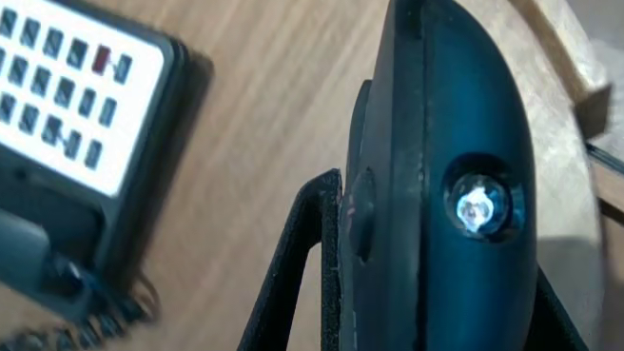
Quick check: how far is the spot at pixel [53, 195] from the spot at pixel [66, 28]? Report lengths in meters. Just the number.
0.083
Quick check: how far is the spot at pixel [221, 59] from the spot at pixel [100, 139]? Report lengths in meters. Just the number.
0.073
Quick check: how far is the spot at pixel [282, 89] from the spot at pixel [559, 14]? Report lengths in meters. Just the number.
0.133
